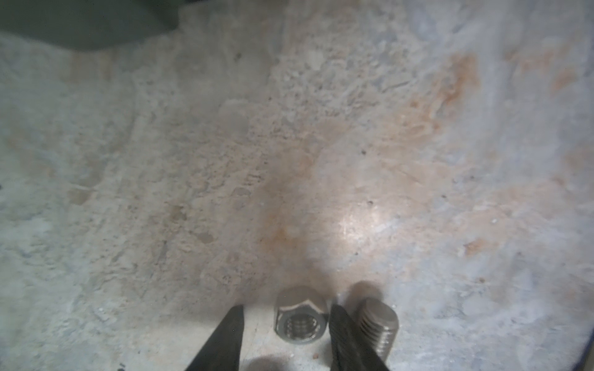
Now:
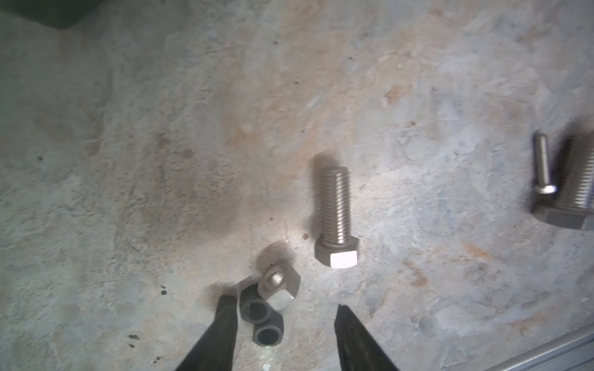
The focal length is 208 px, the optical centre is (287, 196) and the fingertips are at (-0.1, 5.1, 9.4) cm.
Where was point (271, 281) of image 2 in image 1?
out of view
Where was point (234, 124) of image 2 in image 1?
[276, 223]
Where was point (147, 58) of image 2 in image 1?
[191, 116]
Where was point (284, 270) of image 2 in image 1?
out of view
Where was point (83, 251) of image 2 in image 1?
[27, 304]
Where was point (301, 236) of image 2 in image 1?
[310, 355]
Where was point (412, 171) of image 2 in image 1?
[460, 325]
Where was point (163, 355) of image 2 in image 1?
out of view
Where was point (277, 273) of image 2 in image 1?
out of view
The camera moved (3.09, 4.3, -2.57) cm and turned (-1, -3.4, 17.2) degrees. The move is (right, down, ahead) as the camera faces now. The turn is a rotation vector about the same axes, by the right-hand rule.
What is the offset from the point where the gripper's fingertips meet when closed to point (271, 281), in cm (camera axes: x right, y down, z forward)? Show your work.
Match in image 1: out of view, so can't triangulate
Depth ≈ 13.2 cm
Right of the camera ≈ -1.0 cm
Down from the camera ≈ 5.0 cm
From the fingertips = (right, down, depth) - fingertips = (-1.0, 5.0, 13.2) - (-0.1, 5.1, 9.4) = (-0.9, -0.1, 3.8) cm
Between the fingers? no
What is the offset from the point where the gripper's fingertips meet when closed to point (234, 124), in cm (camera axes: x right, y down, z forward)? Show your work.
Match in image 1: (276, 223)
Lens distortion: small
Without the rotation = (276, 223) rotated by (1, 3.4, -17.2) degrees = (296, 220)
Parallax in y = 220 - 124 = 96 px
Pixels from centre = 220 - 196 = 24 px
Depth = (focal length * move down - pixels from centre * move ahead) / parallax = (208 * 4.3 - 24 * (-2.57)) / 96 = (894.4 - (-61.68)) / 96 = 956.08 / 96 = 10.0 cm
Right of the camera ≈ -2.6 cm
Down from the camera ≈ -3.2 cm
From the fingertips = (right, down, depth) - fingertips = (-2.6, -3.2, 10.0) - (-0.1, 5.1, 9.4) = (-2.5, -8.3, 0.6) cm
Between the fingers? no
